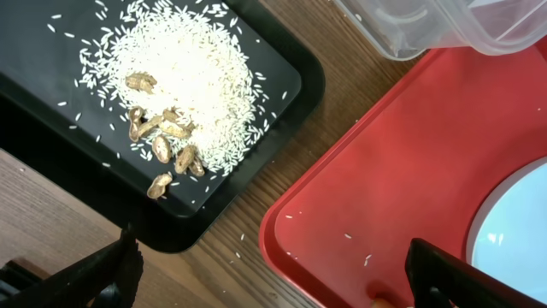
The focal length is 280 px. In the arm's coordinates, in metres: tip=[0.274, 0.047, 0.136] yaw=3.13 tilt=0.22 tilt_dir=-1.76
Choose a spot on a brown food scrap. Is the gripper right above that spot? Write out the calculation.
Brown food scrap: pixel (160, 145)
Spot straight below the gripper: (266, 162)
Gap right in the picture ~ -0.086 m
Gap up in the picture ~ 0.009 m
Picture right, in the arm's axes = (cos(yaw), sin(yaw)) = (cos(3.13), sin(3.13)) = (-1.000, 0.012)
Picture up, in the arm's axes = (-sin(yaw), cos(yaw)) = (-0.012, -1.000)
Move = gap right * picture right + gap up * picture up = -0.086 * (-1.000, 0.012) + 0.009 * (-0.012, -1.000) = (0.086, -0.010) m
New position = tip + move = (0.274, 0.047) + (0.086, -0.010) = (0.360, 0.037) m
Distance to move = sqrt(0.086**2 + (-0.010)**2) = 0.087 m
Lined up (within 0.02 m)? 0.087 >= 0.02, so no
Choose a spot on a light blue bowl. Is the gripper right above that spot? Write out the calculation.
Light blue bowl: pixel (508, 233)
Spot straight below the gripper: (266, 162)
Gap right in the picture ~ 0.237 m
Gap up in the picture ~ -0.082 m
Picture right, in the arm's axes = (cos(yaw), sin(yaw)) = (cos(3.13), sin(3.13)) = (-1.000, 0.012)
Picture up, in the arm's axes = (-sin(yaw), cos(yaw)) = (-0.012, -1.000)
Move = gap right * picture right + gap up * picture up = 0.237 * (-1.000, 0.012) + (-0.082) * (-0.012, -1.000) = (-0.236, 0.085) m
New position = tip + move = (0.274, 0.047) + (-0.236, 0.085) = (0.038, 0.132) m
Distance to move = sqrt((-0.236)**2 + 0.085**2) = 0.251 m
Lined up (within 0.02 m)? 0.251 >= 0.02, so no
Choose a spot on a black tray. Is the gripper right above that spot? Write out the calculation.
Black tray: pixel (61, 156)
Spot straight below the gripper: (266, 162)
Gap right in the picture ~ -0.160 m
Gap up in the picture ~ 0.001 m
Picture right, in the arm's axes = (cos(yaw), sin(yaw)) = (cos(3.13), sin(3.13)) = (-1.000, 0.012)
Picture up, in the arm's axes = (-sin(yaw), cos(yaw)) = (-0.012, -1.000)
Move = gap right * picture right + gap up * picture up = -0.160 * (-1.000, 0.012) + 0.001 * (-0.012, -1.000) = (0.160, -0.003) m
New position = tip + move = (0.274, 0.047) + (0.160, -0.003) = (0.434, 0.044) m
Distance to move = sqrt(0.160**2 + (-0.003)**2) = 0.160 m
Lined up (within 0.02 m)? 0.160 >= 0.02, so no
